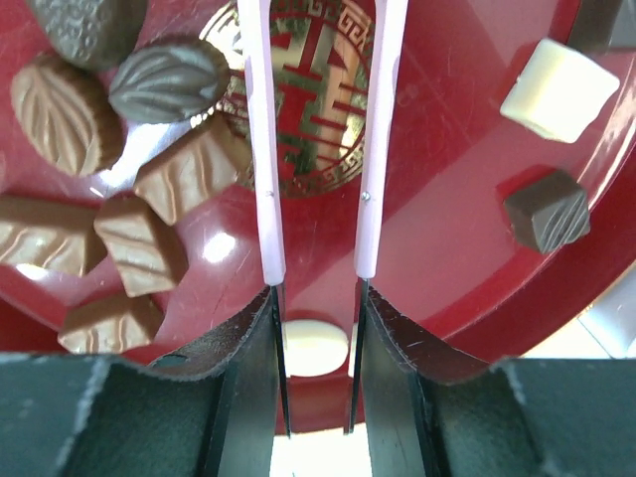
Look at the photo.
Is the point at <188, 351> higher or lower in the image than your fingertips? lower
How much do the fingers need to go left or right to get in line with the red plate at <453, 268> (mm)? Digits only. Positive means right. 62
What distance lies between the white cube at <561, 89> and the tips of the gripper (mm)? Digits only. 107
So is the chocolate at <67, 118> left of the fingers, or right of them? left
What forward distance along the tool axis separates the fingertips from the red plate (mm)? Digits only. 22
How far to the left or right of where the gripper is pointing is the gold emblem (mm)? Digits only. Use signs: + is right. 1
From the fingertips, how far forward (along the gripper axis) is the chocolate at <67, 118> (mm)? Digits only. 17
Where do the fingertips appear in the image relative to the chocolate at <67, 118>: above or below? below
